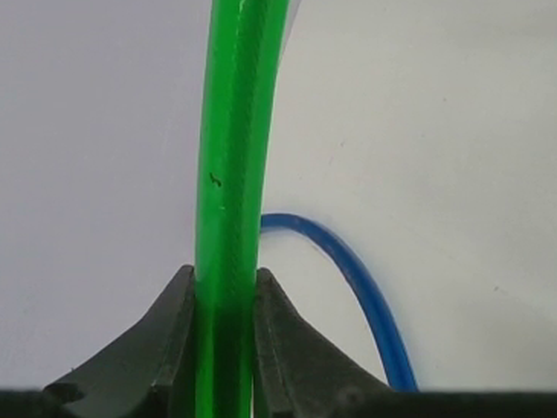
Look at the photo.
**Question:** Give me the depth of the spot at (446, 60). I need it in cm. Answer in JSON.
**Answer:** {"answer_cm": 32.6}

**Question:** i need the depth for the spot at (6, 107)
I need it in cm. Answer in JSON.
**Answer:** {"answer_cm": 49.7}

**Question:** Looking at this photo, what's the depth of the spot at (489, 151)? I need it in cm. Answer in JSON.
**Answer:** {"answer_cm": 28.1}

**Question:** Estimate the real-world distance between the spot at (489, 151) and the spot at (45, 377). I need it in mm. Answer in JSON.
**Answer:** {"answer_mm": 489}

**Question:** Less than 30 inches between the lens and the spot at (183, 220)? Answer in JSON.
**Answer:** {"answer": true}

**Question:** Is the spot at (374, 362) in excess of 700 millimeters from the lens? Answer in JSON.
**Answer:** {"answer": false}

